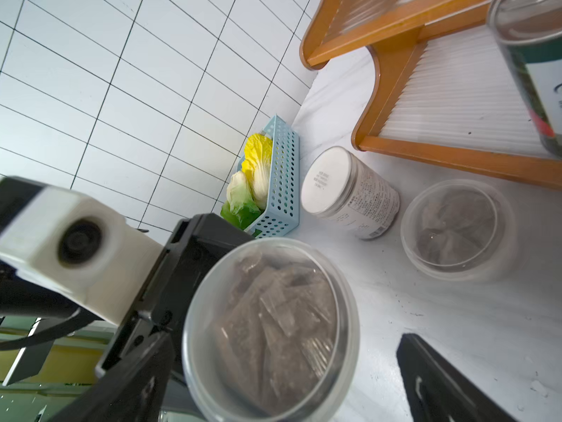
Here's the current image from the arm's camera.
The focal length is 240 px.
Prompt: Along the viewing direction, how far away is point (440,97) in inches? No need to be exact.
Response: 12

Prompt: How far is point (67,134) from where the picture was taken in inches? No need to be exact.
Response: 22

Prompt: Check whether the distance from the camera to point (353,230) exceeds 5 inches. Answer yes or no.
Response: yes

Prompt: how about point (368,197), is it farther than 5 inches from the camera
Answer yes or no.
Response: yes

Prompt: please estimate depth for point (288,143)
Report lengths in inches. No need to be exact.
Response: 23

